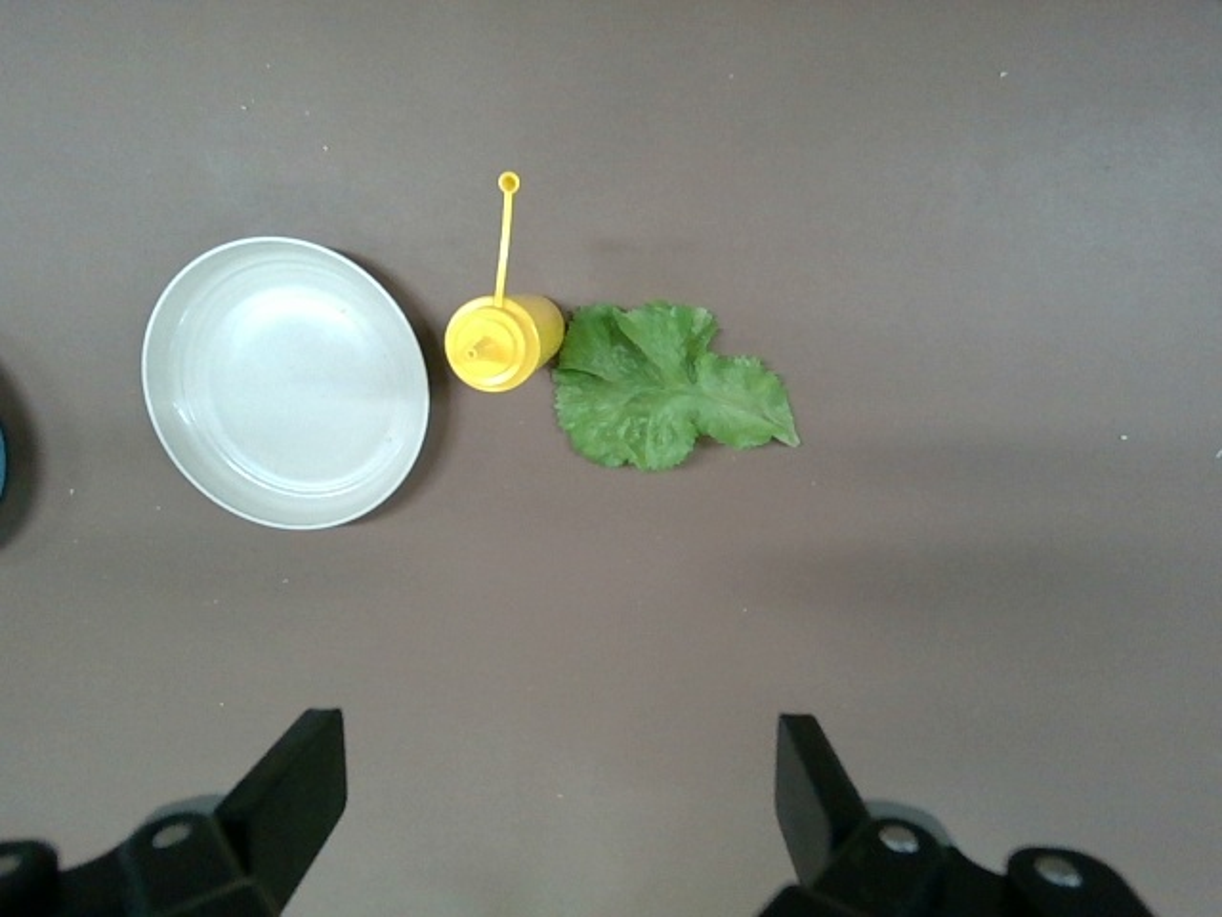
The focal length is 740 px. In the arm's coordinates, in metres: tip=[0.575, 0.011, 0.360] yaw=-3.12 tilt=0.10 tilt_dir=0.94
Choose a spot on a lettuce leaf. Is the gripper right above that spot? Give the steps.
Lettuce leaf: at (642, 390)
Spot straight below the gripper: (627, 448)
Gap right in the picture ≈ 0.011 m
Gap up in the picture ≈ 0.040 m
Picture right, in the arm's axes = (cos(yaw), sin(yaw)) = (cos(-3.12), sin(-3.12)) = (-1.000, -0.022)
Picture up, in the arm's axes = (-sin(yaw), cos(yaw)) = (0.022, -1.000)
Move = gap right × picture right + gap up × picture up = 0.011 × (-1.000, -0.022) + 0.040 × (0.022, -1.000) = (-0.010, -0.040) m
New position = tip + move = (0.575, 0.011) + (-0.010, -0.040) = (0.565, -0.029) m
Length of the move = √((-0.010)² + (-0.040)²) = 0.041 m
Lined up (within 0.02 m)? 0.041 ≥ 0.02, so no
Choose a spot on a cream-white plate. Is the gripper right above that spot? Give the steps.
Cream-white plate: at (287, 381)
Spot straight below the gripper: (627, 448)
Gap right in the picture ≈ -0.237 m
Gap up in the picture ≈ 0.046 m
Picture right, in the arm's axes = (cos(yaw), sin(yaw)) = (cos(-3.12), sin(-3.12)) = (-1.000, -0.022)
Picture up, in the arm's axes = (-sin(yaw), cos(yaw)) = (0.022, -1.000)
Move = gap right × picture right + gap up × picture up = -0.237 × (-1.000, -0.022) + 0.046 × (0.022, -1.000) = (0.238, -0.041) m
New position = tip + move = (0.575, 0.011) + (0.238, -0.041) = (0.813, -0.030) m
Length of the move = √(0.238² + (-0.041)²) = 0.242 m
Lined up (within 0.02 m)? 0.242 ≥ 0.02, so no
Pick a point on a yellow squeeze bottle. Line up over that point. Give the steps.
Yellow squeeze bottle: at (503, 335)
Spot straight below the gripper: (627, 448)
Gap right in the picture ≈ -0.053 m
Gap up in the picture ≈ 0.080 m
Picture right, in the arm's axes = (cos(yaw), sin(yaw)) = (cos(-3.12), sin(-3.12)) = (-1.000, -0.022)
Picture up, in the arm's axes = (-sin(yaw), cos(yaw)) = (0.022, -1.000)
Move = gap right × picture right + gap up × picture up = -0.053 × (-1.000, -0.022) + 0.080 × (0.022, -1.000) = (0.055, -0.079) m
New position = tip + move = (0.575, 0.011) + (0.055, -0.079) = (0.630, -0.068) m
Length of the move = √(0.055² + (-0.079)²) = 0.096 m
Lined up to begin with (within 0.02 m)? 0.096 ≥ 0.02, so no
